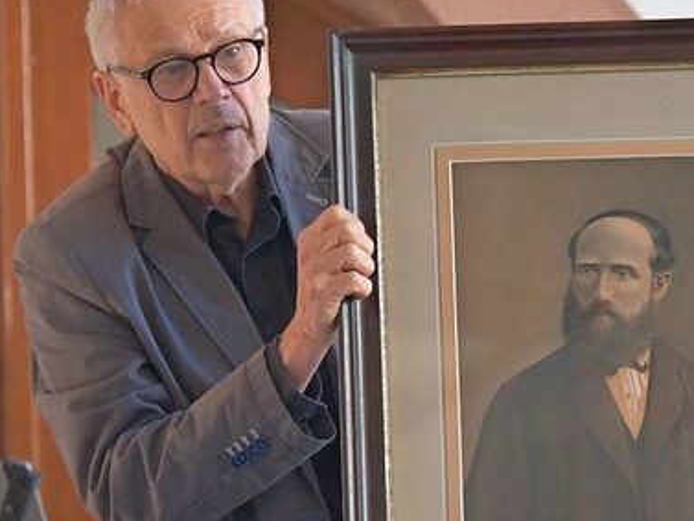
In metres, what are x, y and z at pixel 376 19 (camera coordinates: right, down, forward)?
(0.07, -0.56, 8.37)

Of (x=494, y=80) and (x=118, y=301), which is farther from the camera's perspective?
(x=118, y=301)

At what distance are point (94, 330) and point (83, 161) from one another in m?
4.59

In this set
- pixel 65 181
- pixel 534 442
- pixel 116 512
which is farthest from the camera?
pixel 65 181

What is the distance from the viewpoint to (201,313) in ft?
13.6

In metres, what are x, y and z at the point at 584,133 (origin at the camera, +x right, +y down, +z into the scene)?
(0.22, -0.12, 3.32)

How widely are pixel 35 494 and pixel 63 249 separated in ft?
11.9

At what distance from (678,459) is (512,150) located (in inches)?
12.7

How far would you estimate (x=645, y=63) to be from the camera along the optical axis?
330cm

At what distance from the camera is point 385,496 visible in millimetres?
3230

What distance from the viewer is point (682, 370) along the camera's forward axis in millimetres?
3280

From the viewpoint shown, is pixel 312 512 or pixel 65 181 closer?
pixel 312 512

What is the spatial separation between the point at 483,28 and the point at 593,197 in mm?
185

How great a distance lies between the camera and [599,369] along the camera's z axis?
10.8 ft

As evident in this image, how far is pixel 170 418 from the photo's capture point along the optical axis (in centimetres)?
385

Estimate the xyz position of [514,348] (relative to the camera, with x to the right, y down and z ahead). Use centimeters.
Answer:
(15, 8, 328)

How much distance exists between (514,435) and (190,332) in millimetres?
958

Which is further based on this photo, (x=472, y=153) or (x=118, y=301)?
(x=118, y=301)

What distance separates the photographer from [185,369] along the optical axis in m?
4.13

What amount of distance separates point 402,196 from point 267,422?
0.38m

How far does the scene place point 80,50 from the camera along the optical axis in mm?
8707

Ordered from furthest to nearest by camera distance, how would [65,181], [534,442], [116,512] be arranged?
[65,181], [116,512], [534,442]

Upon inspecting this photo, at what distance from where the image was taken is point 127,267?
13.7 ft
